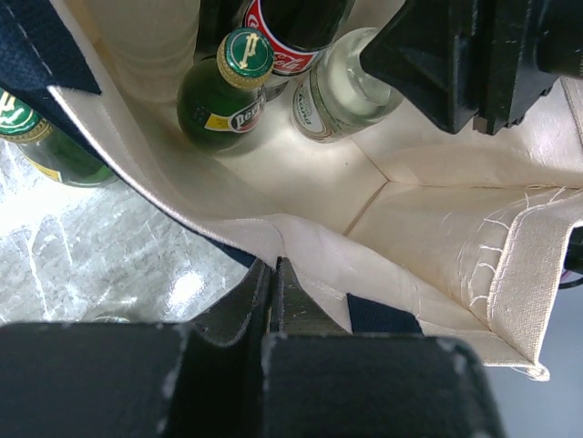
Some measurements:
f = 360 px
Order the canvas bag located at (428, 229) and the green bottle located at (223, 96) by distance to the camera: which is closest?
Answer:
That would be the green bottle.
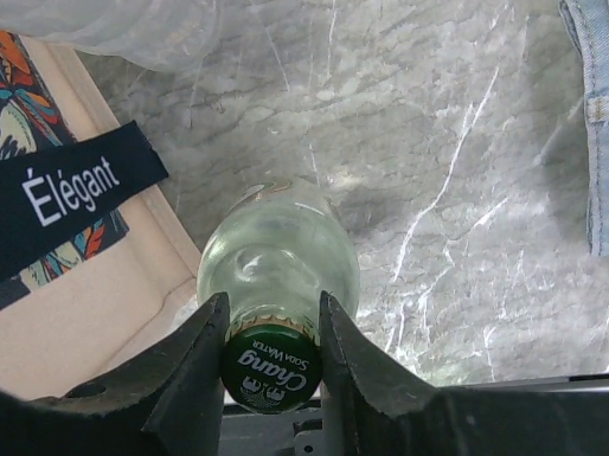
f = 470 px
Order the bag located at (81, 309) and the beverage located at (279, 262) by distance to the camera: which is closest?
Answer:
That would be the beverage.
